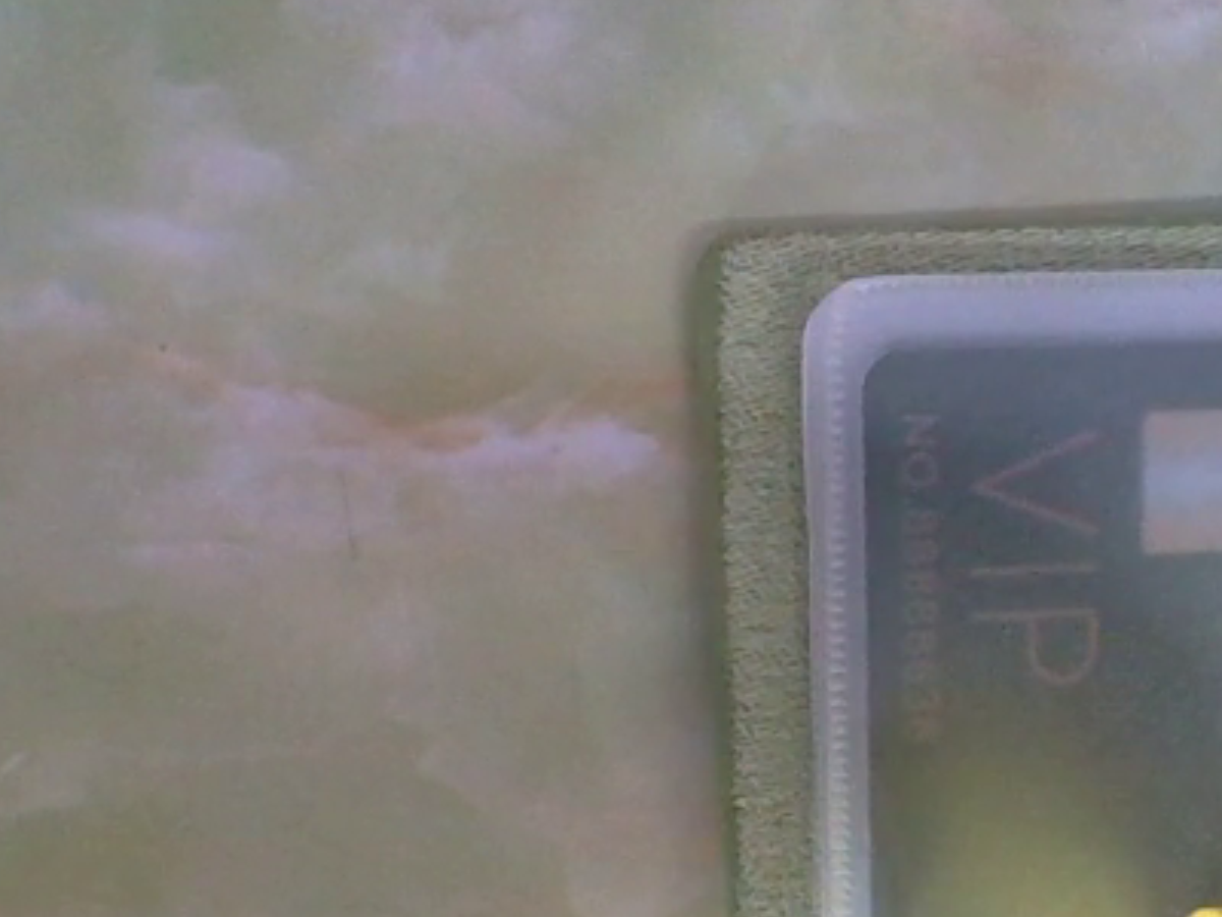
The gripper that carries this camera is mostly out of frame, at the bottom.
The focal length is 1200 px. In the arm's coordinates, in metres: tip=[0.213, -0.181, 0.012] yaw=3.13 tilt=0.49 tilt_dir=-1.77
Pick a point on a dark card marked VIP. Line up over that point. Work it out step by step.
Dark card marked VIP: at (1082, 673)
Spot straight below the gripper: (573, 884)
Error right in the picture ≈ 0.042 m
Error up in the picture ≈ 0.017 m
Picture right, in the arm's axes = (cos(yaw), sin(yaw)) = (cos(3.13), sin(3.13)) = (-1.000, 0.012)
Picture up, in the arm's axes = (-sin(yaw), cos(yaw)) = (-0.012, -1.000)
Move = error right × picture right + error up × picture up = 0.042 × (-1.000, 0.012) + 0.017 × (-0.012, -1.000) = (-0.042, -0.016) m
Target = tip + move = (0.213, -0.181) + (-0.042, -0.016) = (0.171, -0.197) m
Distance to move = √((-0.042)² + (-0.016)²) = 0.045 m
Lined up before the move (within 0.02 m)? 0.045 ≥ 0.02, so no
